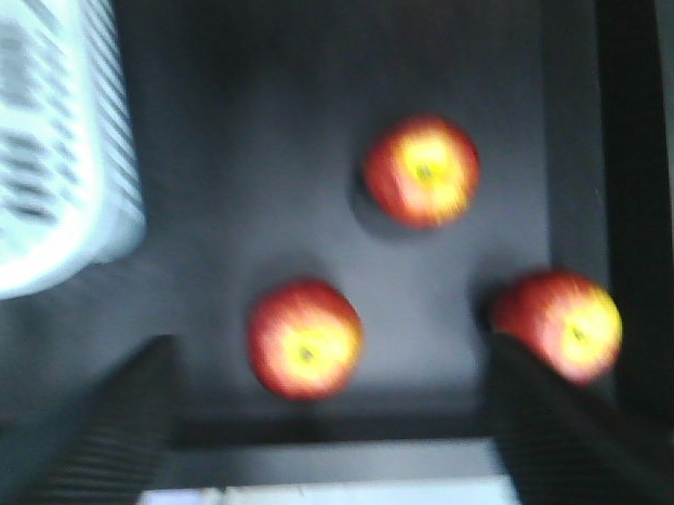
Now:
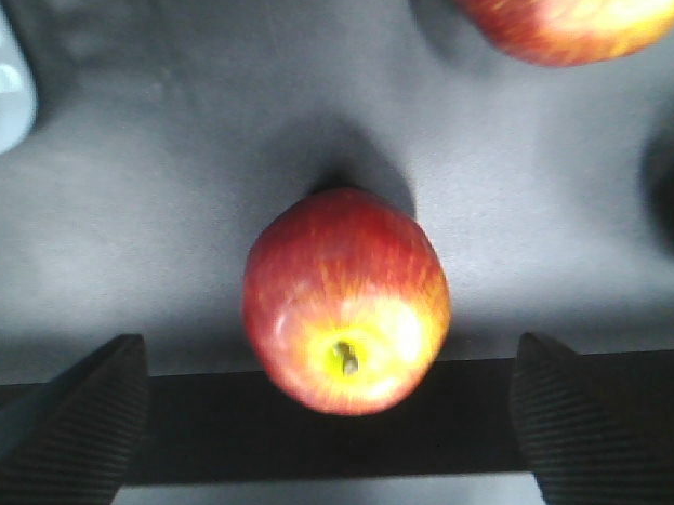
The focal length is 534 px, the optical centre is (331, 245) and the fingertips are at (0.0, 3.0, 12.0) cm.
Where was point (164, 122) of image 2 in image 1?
[208, 249]
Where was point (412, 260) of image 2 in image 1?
[346, 308]
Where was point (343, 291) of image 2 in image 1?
[311, 315]
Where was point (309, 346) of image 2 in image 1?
[288, 345]
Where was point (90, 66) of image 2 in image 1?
[171, 214]
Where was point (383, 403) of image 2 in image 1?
[324, 385]
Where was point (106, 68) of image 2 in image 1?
[181, 217]
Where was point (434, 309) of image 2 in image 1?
[355, 335]
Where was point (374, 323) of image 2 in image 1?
[324, 334]
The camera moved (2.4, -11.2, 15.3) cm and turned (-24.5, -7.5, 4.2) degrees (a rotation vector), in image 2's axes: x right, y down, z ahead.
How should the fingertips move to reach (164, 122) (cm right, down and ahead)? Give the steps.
Same point in image 1: (208, 249)
Lens distortion: small
With the camera's turn undone = (208, 249) rotated by (24.5, 7.5, -4.2) degrees = (265, 17)
Parallax in y = 17 − 122 = -105 px
Pixels from centre = 17 − 245 = -228 px
Depth = (focal length × move down − pixels from centre × move ahead) ÷ parallax = (534 × (-11.2) − (-228) × 15.3) ÷ (-105) = (-5980.8 − (-3488.4)) ÷ (-105) = -2492.4 ÷ (-105) = 23.7 cm
Right of the camera = (x − centre x) × depth ÷ focal length = (164 − 331) × 23.7 ÷ 534 = -7.4 cm
Down from the camera = (y − centre y) × depth ÷ focal length = (122 − 245) × 23.7 ÷ 534 = -5.5 cm
From the fingertips = (right, down, depth) − fingertips = (-7.4, -5.5, 23.7) − (0.0, 3.0, 12.0) = (-7.4, -8.5, 11.7) cm
Between the fingers? no
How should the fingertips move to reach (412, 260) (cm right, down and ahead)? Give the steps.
Same point in image 1: (346, 308)
Lens distortion: small
With the camera's turn undone = (346, 308) rotated by (24.5, 7.5, -4.2) degrees = (416, 69)
Parallax in y = 69 − 260 = -191 px
Pixels from centre = 69 − 245 = -176 px
Depth = (focal length × move down − pixels from centre × move ahead) ÷ parallax = (534 × (-11.2) − (-176) × 15.3) ÷ (-191) = (-5980.8 − (-2692.8)) ÷ (-191) = -3288 ÷ (-191) = 17.2 cm
Right of the camera = (x − centre x) × depth ÷ focal length = (412 − 331) × 17.2 ÷ 534 = 2.6 cm
Down from the camera = (y − centre y) × depth ÷ focal length = (260 − 245) × 17.2 ÷ 534 = 0.5 cm
From the fingertips = (right, down, depth) − fingertips = (2.6, 0.5, 17.2) − (0.0, 3.0, 12.0) = (2.6, -2.5, 5.2) cm
Between the fingers? no
